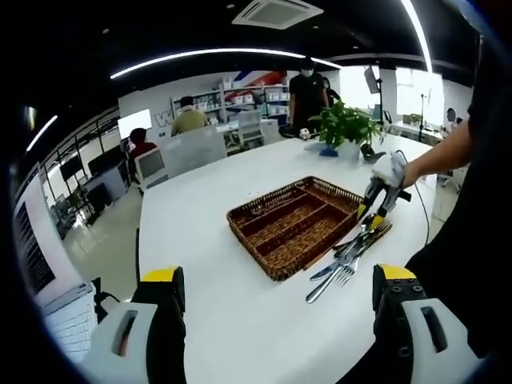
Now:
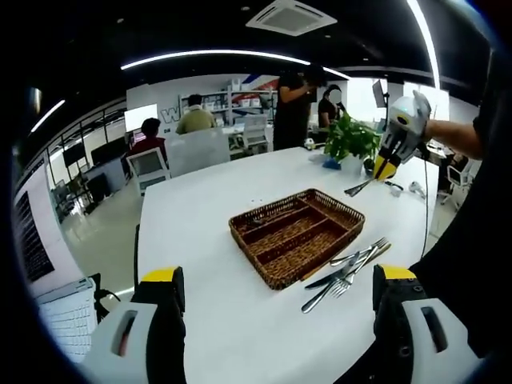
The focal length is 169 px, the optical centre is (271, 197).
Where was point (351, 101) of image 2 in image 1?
[344, 89]
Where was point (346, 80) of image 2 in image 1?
[338, 69]
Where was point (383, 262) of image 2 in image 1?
[388, 245]
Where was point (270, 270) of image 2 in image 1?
[270, 261]
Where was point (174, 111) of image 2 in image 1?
[168, 114]
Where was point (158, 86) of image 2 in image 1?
[149, 91]
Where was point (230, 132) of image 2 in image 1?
[224, 130]
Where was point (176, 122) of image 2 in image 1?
[170, 124]
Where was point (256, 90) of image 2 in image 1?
[248, 87]
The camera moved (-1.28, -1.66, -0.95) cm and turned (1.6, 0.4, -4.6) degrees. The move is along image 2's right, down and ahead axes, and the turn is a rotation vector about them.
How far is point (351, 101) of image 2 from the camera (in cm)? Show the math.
Same point in image 1: (344, 89)
Lens distortion: too large to triangulate
Depth by eye ≈ 471.2 cm
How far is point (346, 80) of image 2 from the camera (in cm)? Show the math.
Same point in image 1: (338, 69)
Lens distortion: too large to triangulate
Depth by eye ≈ 452.8 cm
